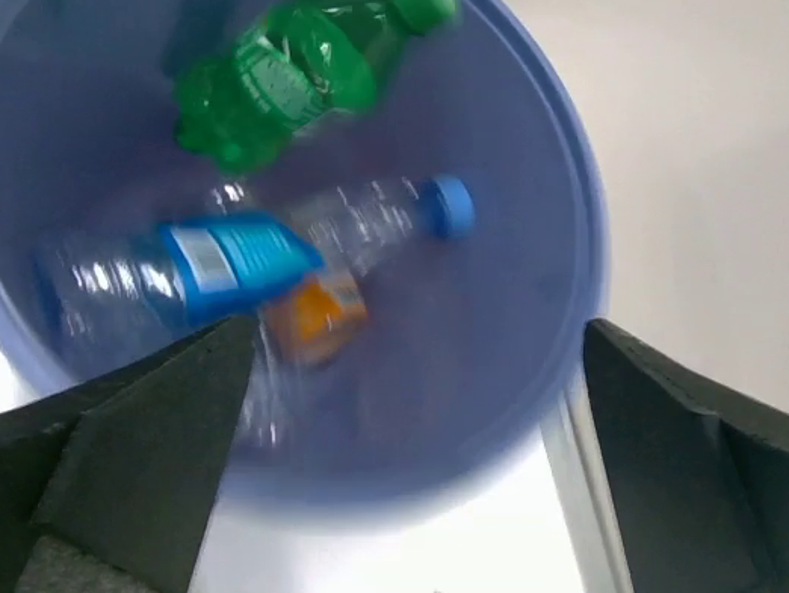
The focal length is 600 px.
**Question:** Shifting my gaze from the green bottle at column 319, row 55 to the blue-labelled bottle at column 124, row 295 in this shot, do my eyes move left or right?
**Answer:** left

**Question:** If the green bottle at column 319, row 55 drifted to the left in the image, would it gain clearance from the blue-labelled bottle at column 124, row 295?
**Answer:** no

